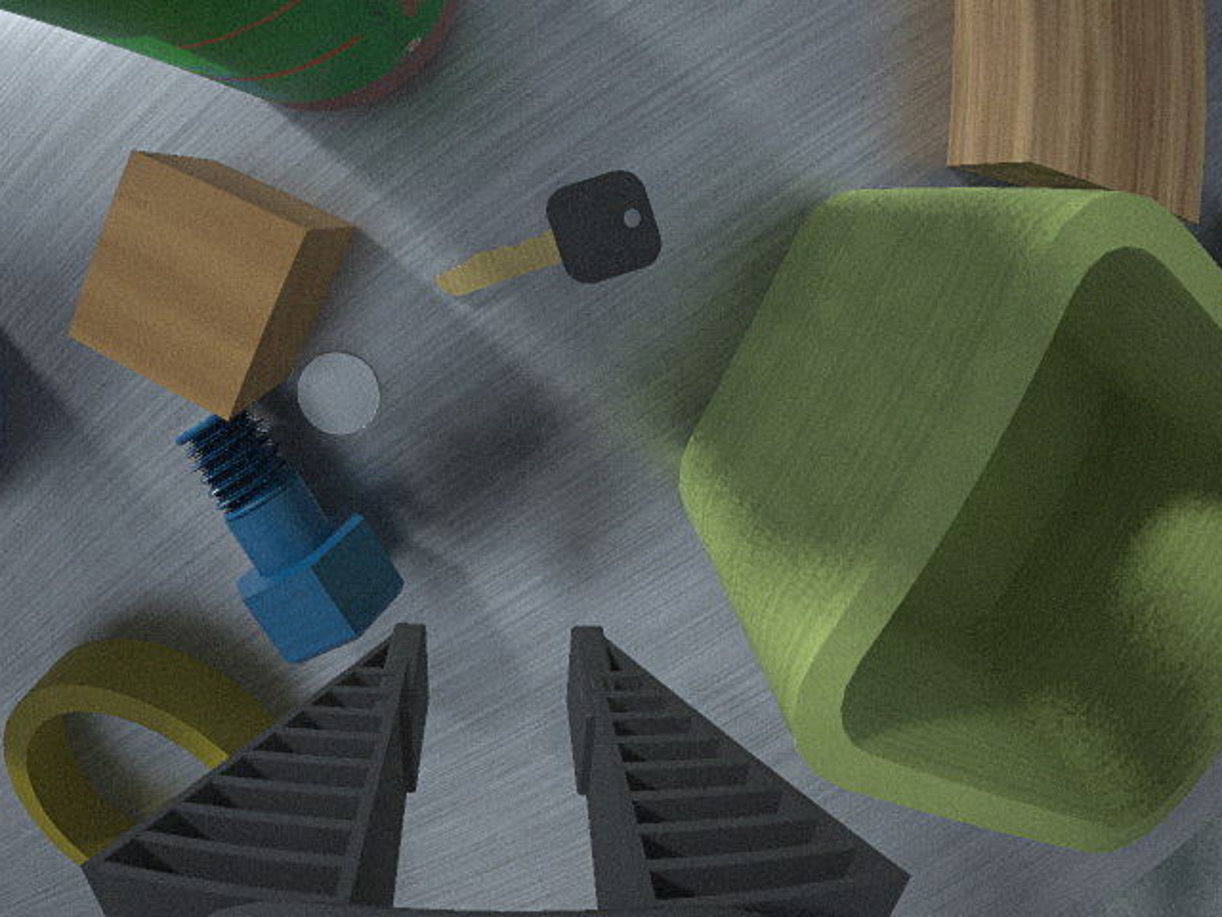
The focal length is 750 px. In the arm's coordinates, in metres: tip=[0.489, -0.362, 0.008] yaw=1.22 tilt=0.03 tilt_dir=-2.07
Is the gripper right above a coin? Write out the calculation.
Coin: pixel (338, 392)
Where the gripper would land: (502, 606)
Error right in the image ~ -0.036 m
Error up in the image ~ 0.053 m
Image right, in the arm's axes = (cos(yaw), sin(yaw)) = (cos(1.22), sin(1.22)) = (0.344, 0.939)
Image up, in the arm's axes = (-sin(yaw), cos(yaw)) = (-0.939, 0.344)
Move = error right * image right + error up * image up = -0.036 * (0.344, 0.939) + 0.053 * (-0.939, 0.344) = (-0.062, -0.016) m
Goal = tip + move = (0.489, -0.362) + (-0.062, -0.016) = (0.427, -0.378) m
Distance to move = sqrt((-0.062)**2 + (-0.016)**2) = 0.064 m
Lined up (within 0.02 m)? 0.064 >= 0.02, so no
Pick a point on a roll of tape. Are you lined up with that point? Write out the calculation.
Roll of tape: pixel (128, 692)
Where the gripper would land: (502, 606)
Error right in the image ~ -0.093 m
Error up in the image ~ -0.019 m
Image right, in the arm's axes = (cos(yaw), sin(yaw)) = (cos(1.22), sin(1.22)) = (0.344, 0.939)
Image up, in the arm's axes = (-sin(yaw), cos(yaw)) = (-0.939, 0.344)
Move = error right * image right + error up * image up = -0.093 * (0.344, 0.939) + (-0.019) * (-0.939, 0.344) = (-0.014, -0.094) m
Goal = tip + move = (0.489, -0.362) + (-0.014, -0.094) = (0.475, -0.456) m
Distance to move = sqrt((-0.014)**2 + (-0.094)**2) = 0.095 m
Lined up (within 0.02 m)? 0.095 >= 0.02, so no
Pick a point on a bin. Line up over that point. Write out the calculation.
Bin: pixel (1068, 535)
Where the gripper would land: (502, 606)
Error right in the image ~ 0.147 m
Error up in the image ~ 0.025 m
Image right, in the arm's axes = (cos(yaw), sin(yaw)) = (cos(1.22), sin(1.22)) = (0.344, 0.939)
Image up, in the arm's axes = (-sin(yaw), cos(yaw)) = (-0.939, 0.344)
Move = error right * image right + error up * image up = 0.147 * (0.344, 0.939) + 0.025 * (-0.939, 0.344) = (0.027, 0.147) m
Goal = tip + move = (0.489, -0.362) + (0.027, 0.147) = (0.516, -0.215) m
Distance to move = sqrt(0.027**2 + 0.147**2) = 0.149 m
Lined up to begin with (within 0.02 m)? 0.149 >= 0.02, so no
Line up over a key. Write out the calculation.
Key: pixel (573, 237)
Where the gripper would land: (502, 606)
Error right in the image ~ 0.014 m
Error up in the image ~ 0.087 m
Image right, in the arm's axes = (cos(yaw), sin(yaw)) = (cos(1.22), sin(1.22)) = (0.344, 0.939)
Image up, in the arm's axes = (-sin(yaw), cos(yaw)) = (-0.939, 0.344)
Move = error right * image right + error up * image up = 0.014 * (0.344, 0.939) + 0.087 * (-0.939, 0.344) = (-0.077, 0.043) m
Goal = tip + move = (0.489, -0.362) + (-0.077, 0.043) = (0.412, -0.319) m
Distance to move = sqrt((-0.077)**2 + 0.043**2) = 0.088 m
Lined up to begin with (within 0.02 m)? 0.088 >= 0.02, so no
